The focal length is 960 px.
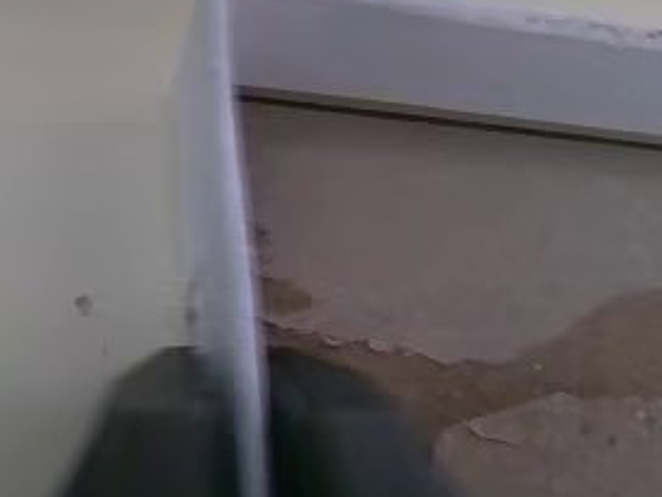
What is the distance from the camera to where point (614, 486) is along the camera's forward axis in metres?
0.118

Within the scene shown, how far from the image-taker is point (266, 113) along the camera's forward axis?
0.119 meters

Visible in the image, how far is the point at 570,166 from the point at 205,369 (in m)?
0.065

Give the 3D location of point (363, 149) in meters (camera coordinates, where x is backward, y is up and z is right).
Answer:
(-0.122, 0.012, 0.004)

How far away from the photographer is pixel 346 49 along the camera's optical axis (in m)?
0.116

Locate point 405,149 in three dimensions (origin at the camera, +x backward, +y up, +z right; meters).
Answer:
(-0.125, 0.012, 0.009)

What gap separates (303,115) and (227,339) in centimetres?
3.9

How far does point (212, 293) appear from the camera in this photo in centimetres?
9.8

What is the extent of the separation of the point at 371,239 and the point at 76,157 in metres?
0.036

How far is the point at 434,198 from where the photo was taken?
0.124m

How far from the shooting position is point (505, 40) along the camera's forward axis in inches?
4.69

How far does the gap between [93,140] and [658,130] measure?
7.6 centimetres

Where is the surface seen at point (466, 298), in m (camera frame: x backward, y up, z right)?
(-0.120, -0.006, 0.016)

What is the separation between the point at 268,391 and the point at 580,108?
6.9 centimetres

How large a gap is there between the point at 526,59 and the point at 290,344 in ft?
0.149

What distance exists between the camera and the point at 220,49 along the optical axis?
10.5 cm

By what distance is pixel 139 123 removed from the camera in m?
0.115

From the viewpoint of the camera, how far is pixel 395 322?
4.52 inches
